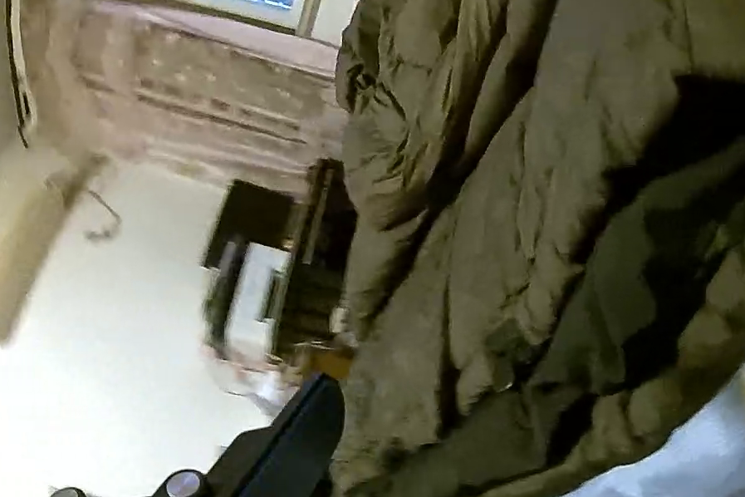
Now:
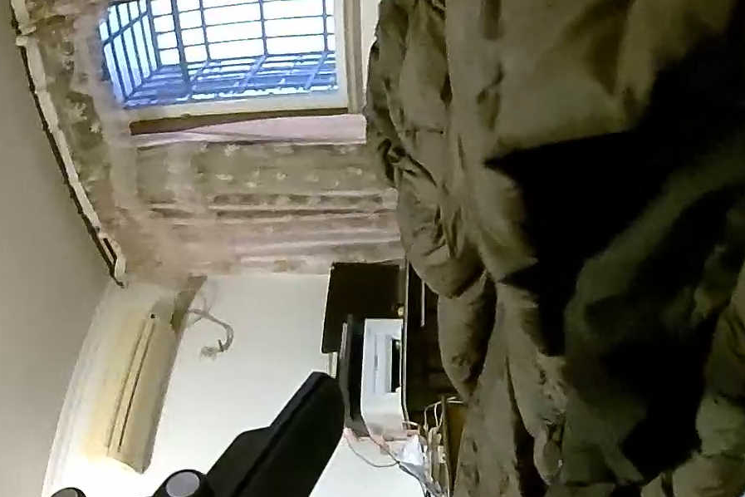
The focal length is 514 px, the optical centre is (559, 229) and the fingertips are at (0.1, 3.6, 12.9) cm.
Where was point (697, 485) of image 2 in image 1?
[657, 402]
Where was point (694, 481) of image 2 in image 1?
[656, 398]
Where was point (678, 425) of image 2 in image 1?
[665, 339]
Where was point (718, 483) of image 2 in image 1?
[678, 400]
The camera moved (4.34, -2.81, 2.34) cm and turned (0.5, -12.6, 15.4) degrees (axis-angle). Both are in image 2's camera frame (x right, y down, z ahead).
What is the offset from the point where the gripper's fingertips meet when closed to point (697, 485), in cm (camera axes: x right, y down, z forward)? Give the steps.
Same point in image 1: (657, 402)
Lens distortion: large, but it mostly cancels out here
Corrected for the turn = (657, 402) rotated by (-0.5, 12.6, -15.4) degrees = (829, 370)
Disparity in x = 829 − 697 = 132 px
Pixels from centre = 829 − 559 = 270 px
Depth = (focal length × move right − pixels from centre × move ahead) ÷ disparity = (514 × 4.34 − 270 × 2.34) ÷ 132 = (2230.76 − 631.8) ÷ 132 = 1598.96 ÷ 132 = 12.1 cm
Right of the camera ≈ 3.7 cm
Down from the camera ≈ 6.8 cm
Offset = (right, down, depth) − fingertips = (3.7, 6.8, 12.1) − (0.1, 3.6, 12.9) = (3.6, 3.2, -0.8) cm
If I closed now, would that point be between the fingertips? no
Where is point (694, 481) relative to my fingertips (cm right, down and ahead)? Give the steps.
Same point in image 1: (656, 398)
Lens distortion: large, but it mostly cancels out here
Corrected for the turn = (656, 398) rotated by (-0.5, 12.6, -15.4) degrees = (826, 366)
Disparity in x = 826 − 694 = 132 px
Pixels from centre = 826 − 559 = 267 px
Depth = (focal length × move right − pixels from centre × move ahead) ÷ disparity = (514 × 4.34 − 267 × 2.34) ÷ 132 = (2230.76 − 624.78) ÷ 132 = 1605.98 ÷ 132 = 12.2 cm
Right of the camera ≈ 3.6 cm
Down from the camera ≈ 6.8 cm
Offset = (right, down, depth) − fingertips = (3.6, 6.8, 12.2) − (0.1, 3.6, 12.9) = (3.5, 3.2, -0.7) cm
If I closed now, would that point be between the fingertips? no
